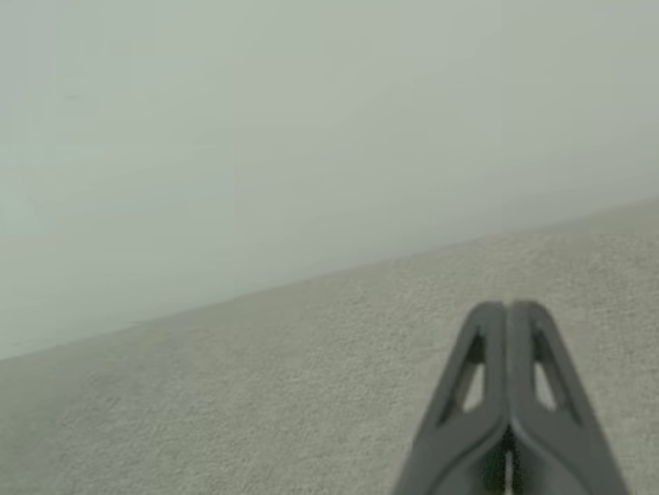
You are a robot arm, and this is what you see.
Prompt: I'd like the distance from the camera to pixel <346, 335>. Give it in cm. Digits only.
Response: 40.5

Prompt: I'd like the distance from the camera to pixel <254, 101>. Give it in cm. Digits only.
Response: 65.3

Prompt: I'd like the distance from the camera to pixel <392, 169>. Give it in cm. Digits only.
Response: 64.2

Prompt: I'd like the distance from the camera to pixel <261, 43>. Give it in cm. Digits only.
Response: 62.3

